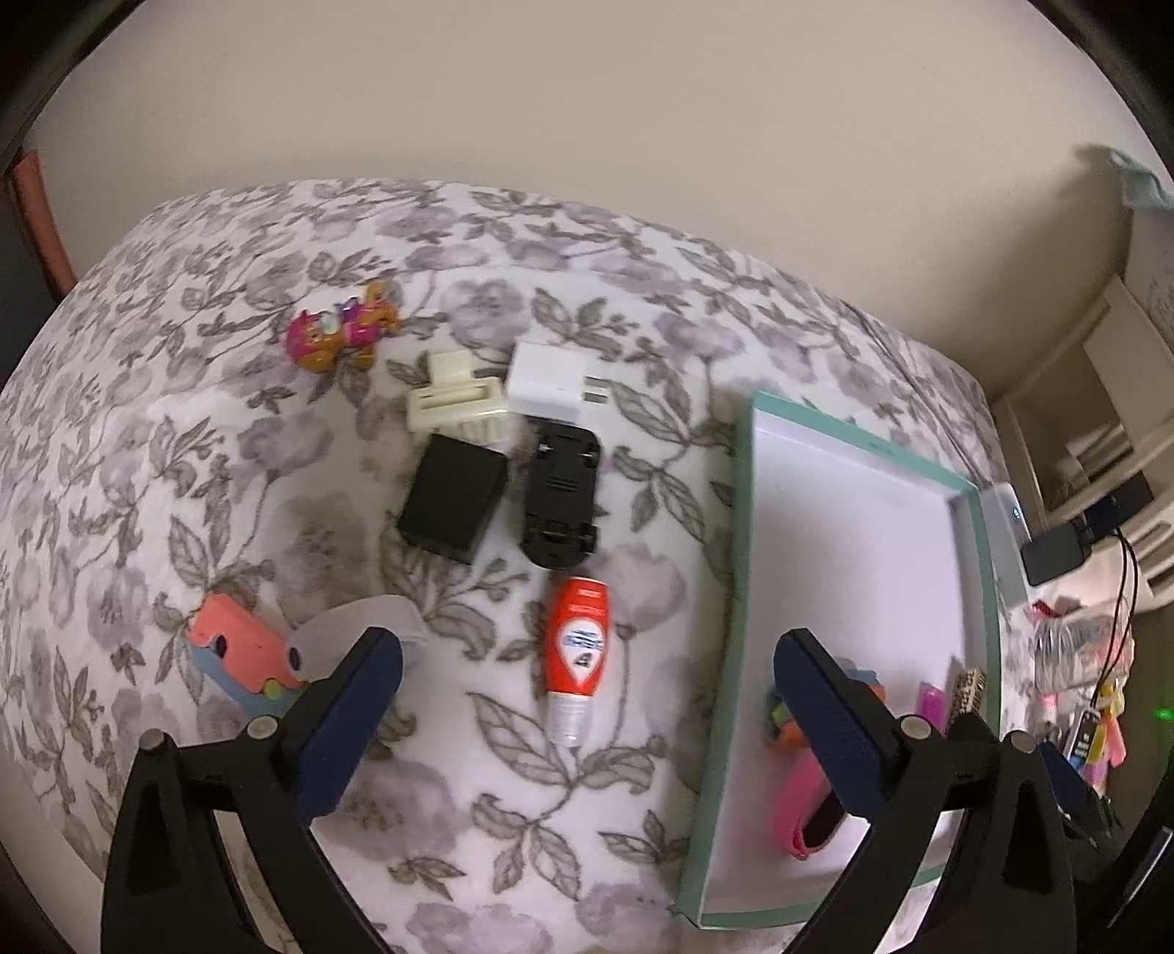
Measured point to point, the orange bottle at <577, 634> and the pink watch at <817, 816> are 16.3 cm apart.
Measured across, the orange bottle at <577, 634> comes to 2.5 cm.
